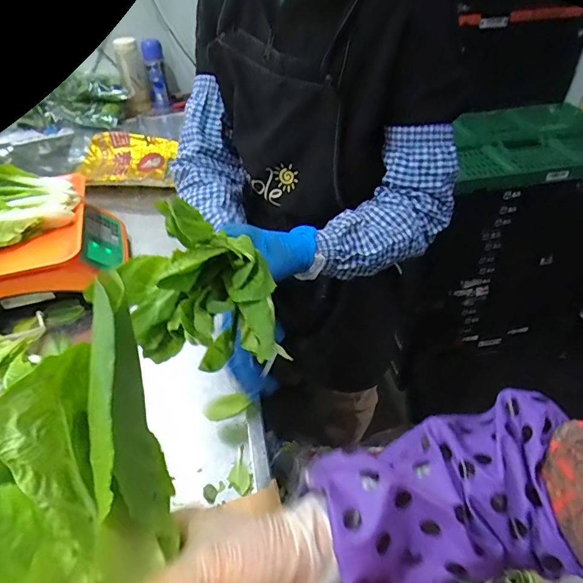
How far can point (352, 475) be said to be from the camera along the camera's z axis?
291 mm

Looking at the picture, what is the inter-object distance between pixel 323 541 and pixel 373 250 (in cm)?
35.5

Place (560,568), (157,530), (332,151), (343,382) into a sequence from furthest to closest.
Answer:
(343,382) > (332,151) > (560,568) > (157,530)

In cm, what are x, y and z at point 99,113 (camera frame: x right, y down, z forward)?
(-53.2, -49.3, 125.8)

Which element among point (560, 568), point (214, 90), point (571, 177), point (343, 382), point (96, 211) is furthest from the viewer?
point (571, 177)

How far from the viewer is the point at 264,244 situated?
503mm

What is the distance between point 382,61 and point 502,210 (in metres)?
0.73

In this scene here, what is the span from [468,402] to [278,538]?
4.559ft

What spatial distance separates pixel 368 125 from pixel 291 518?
0.47 metres

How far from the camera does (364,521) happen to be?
27.5cm

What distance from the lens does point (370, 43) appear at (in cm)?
51.2

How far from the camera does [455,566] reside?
28.2 cm

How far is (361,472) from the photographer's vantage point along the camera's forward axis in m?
0.29

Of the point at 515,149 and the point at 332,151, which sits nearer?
the point at 332,151

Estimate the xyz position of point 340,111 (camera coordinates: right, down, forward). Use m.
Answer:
(0.060, -0.219, 0.552)

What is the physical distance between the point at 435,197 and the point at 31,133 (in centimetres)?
116.7

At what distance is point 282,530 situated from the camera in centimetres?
27.5

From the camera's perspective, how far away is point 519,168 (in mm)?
1085

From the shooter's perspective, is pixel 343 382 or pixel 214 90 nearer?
pixel 214 90

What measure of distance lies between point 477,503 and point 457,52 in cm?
47.8

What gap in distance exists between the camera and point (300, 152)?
0.60 meters

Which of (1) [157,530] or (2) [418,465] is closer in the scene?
(1) [157,530]

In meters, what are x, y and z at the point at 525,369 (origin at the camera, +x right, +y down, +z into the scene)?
(0.776, 0.257, 1.505)
